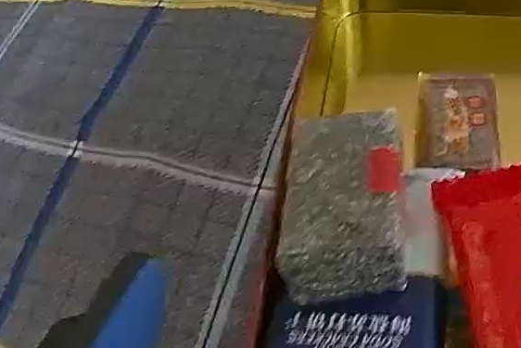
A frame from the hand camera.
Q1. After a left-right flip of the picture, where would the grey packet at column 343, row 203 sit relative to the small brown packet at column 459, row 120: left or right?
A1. Right.

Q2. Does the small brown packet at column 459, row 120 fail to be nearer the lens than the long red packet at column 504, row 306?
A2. Yes.

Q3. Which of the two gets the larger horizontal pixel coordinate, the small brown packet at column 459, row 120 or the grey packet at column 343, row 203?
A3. The small brown packet.

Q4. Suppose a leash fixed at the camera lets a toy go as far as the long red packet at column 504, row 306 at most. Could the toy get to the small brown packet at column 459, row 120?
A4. No.

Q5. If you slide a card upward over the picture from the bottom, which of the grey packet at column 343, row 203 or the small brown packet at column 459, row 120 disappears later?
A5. The small brown packet.

